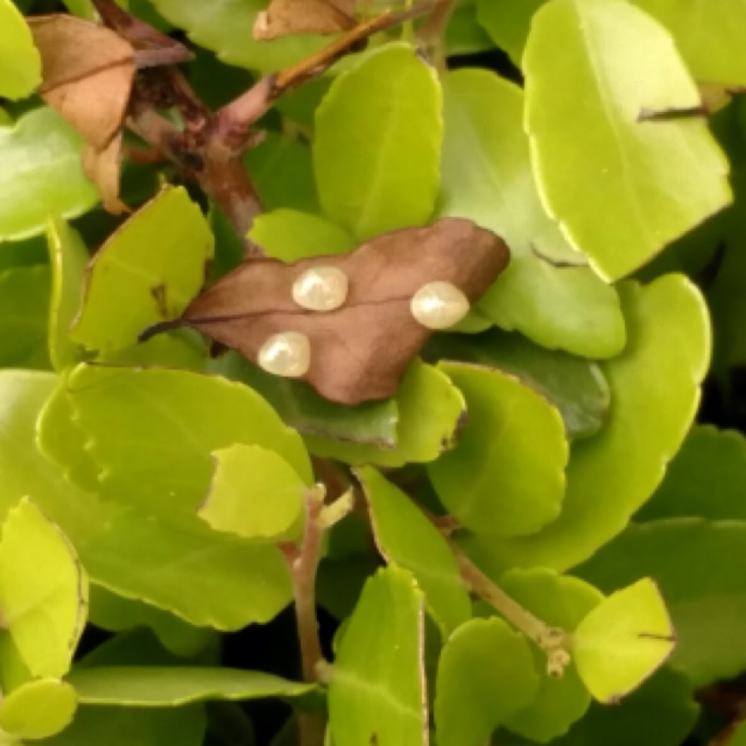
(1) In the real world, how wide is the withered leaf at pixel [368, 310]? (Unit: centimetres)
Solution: Just about 0.8cm.
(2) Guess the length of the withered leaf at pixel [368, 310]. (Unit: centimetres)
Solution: That's around 2.0cm.
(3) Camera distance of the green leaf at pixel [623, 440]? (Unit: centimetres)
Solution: About 9.6cm.
